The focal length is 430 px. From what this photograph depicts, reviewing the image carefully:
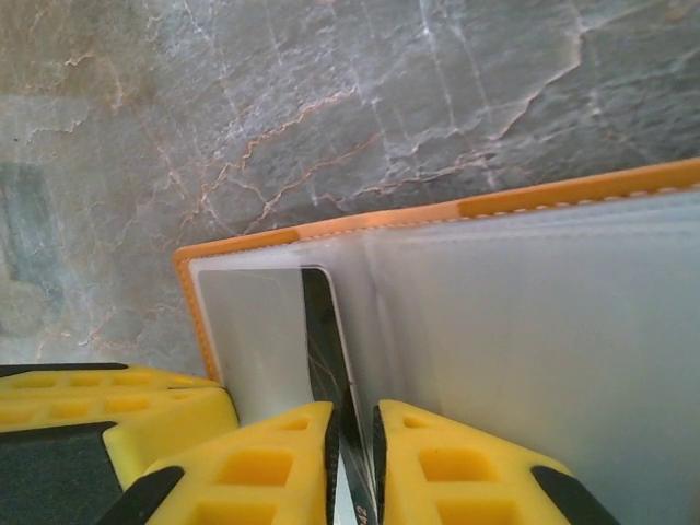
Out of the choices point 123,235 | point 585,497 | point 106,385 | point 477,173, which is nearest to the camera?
point 585,497

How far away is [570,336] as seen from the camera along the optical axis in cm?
7.0

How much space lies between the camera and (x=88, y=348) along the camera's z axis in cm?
22.1

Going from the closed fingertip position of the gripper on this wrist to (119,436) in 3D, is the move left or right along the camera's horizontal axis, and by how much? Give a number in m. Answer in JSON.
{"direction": "left", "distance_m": 0.052}

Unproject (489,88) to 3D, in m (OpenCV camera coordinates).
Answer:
(0.023, -0.029, 0.072)

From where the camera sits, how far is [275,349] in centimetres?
12.0

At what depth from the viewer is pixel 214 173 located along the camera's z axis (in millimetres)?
122

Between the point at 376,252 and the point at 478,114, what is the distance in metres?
0.03

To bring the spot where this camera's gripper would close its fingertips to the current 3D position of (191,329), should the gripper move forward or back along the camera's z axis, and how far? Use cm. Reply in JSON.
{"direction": "forward", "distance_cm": 5.7}

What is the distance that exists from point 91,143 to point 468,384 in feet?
0.54

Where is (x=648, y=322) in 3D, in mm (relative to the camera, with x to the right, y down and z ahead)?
(43, 9, 63)

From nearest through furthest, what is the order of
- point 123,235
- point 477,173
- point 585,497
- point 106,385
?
point 585,497, point 477,173, point 106,385, point 123,235

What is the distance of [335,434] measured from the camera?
0.09m

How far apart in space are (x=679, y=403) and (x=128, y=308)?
0.18 metres

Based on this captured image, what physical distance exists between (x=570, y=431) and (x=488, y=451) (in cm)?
1.6

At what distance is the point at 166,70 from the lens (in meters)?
0.12

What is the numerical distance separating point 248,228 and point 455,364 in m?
0.07

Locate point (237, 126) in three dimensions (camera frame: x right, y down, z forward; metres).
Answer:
(-0.031, -0.035, 0.112)

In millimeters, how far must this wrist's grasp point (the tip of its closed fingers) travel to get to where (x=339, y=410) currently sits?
14

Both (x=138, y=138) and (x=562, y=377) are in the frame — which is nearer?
(x=562, y=377)

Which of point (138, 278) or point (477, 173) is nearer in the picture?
point (477, 173)

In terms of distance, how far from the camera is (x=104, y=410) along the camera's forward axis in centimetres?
10.7

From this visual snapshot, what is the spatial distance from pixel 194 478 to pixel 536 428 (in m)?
0.06

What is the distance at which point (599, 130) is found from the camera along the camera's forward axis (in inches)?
2.51

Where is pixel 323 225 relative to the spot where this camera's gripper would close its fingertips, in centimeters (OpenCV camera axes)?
(-0.8, -4.3, 0.7)

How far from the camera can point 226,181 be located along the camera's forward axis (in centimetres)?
11.9

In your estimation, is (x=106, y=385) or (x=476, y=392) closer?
(x=476, y=392)
